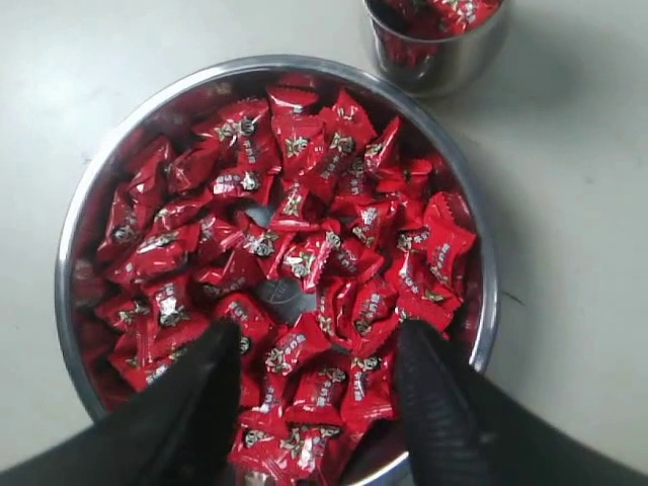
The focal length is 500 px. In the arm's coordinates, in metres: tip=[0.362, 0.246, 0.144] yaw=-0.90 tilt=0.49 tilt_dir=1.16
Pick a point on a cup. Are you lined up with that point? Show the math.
Cup: pixel (444, 51)
Going straight down, the gripper lands at: (381, 303)
Offset right in the image ≈ 0.030 m
Offset up in the image ≈ 0.112 m
Image right, in the arm's axes = (cos(yaw), sin(yaw)) = (cos(-0.90), sin(-0.90)) = (0.622, -0.783)
Image up, in the arm's axes = (-sin(yaw), cos(yaw)) = (0.783, 0.622)
Move = offset right × image right + offset up × image up = 0.030 × (0.622, -0.783) + 0.112 × (0.783, 0.622) = (0.106, 0.046) m
Goal = tip + move = (0.362, 0.246) + (0.106, 0.046) = (0.468, 0.292) m
Length of the move = √(0.106² + 0.046²) = 0.116 m
Lined up (within 0.02 m)? 0.116 ≥ 0.02, so no
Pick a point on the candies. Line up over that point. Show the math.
Candies: pixel (294, 252)
Going straight down, the gripper lands at: (381, 303)
Offset right in the image ≈ -0.048 m
Offset up in the image ≈ 0.025 m
Image right, in the arm's axes = (cos(yaw), sin(yaw)) = (cos(-0.90), sin(-0.90)) = (0.622, -0.783)
Image up, in the arm's axes = (-sin(yaw), cos(yaw)) = (0.783, 0.622)
Move = offset right × image right + offset up × image up = -0.048 × (0.622, -0.783) + 0.025 × (0.783, 0.622) = (-0.010, 0.053) m
Goal = tip + move = (0.362, 0.246) + (-0.010, 0.053) = (0.352, 0.299) m
Length of the move = √((-0.010)² + 0.053²) = 0.054 m
Lined up before moving (within 0.02 m)? 0.054 ≥ 0.02, so no
